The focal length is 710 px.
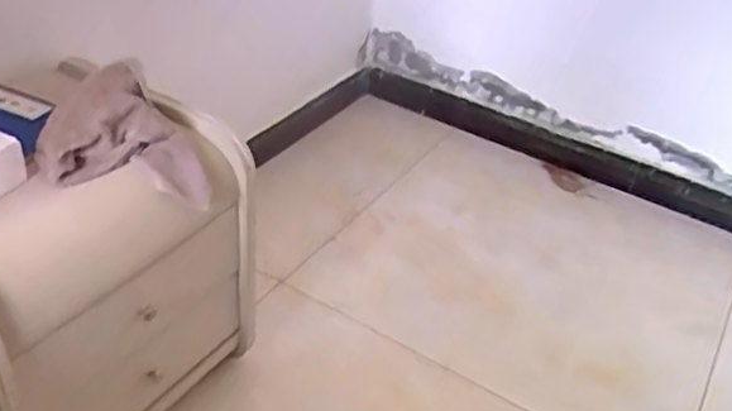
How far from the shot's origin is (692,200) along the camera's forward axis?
5.974ft

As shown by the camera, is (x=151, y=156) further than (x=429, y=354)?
No

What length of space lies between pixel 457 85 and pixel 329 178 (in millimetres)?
608

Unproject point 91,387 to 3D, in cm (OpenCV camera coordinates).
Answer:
(-35.9, 23.8, 93.5)

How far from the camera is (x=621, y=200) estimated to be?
1.786 m

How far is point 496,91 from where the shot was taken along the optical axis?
77.48 inches

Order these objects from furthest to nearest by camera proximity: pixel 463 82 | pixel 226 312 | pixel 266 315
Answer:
pixel 463 82 > pixel 266 315 > pixel 226 312

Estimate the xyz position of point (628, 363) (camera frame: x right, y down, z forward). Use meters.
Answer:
(0.588, 0.354, 1.595)

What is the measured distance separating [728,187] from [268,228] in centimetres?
113.5

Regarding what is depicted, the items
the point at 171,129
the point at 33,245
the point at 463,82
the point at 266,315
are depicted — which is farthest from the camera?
the point at 463,82

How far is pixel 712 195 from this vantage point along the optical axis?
5.898ft

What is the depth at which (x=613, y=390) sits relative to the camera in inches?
50.65

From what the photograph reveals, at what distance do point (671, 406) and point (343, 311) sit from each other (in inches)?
25.85

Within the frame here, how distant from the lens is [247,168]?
1.025 meters

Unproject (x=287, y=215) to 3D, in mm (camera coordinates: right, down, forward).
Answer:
(-177, 23, 1611)

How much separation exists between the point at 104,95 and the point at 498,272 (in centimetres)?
99.3

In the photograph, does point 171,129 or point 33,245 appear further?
point 171,129

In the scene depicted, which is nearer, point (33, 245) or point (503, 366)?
point (33, 245)

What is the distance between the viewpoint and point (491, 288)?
5.268 feet

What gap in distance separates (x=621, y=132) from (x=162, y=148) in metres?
1.302

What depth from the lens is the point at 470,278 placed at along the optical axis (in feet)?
5.379

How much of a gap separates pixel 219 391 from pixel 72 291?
367mm

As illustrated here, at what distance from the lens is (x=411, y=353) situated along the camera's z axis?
1.422m
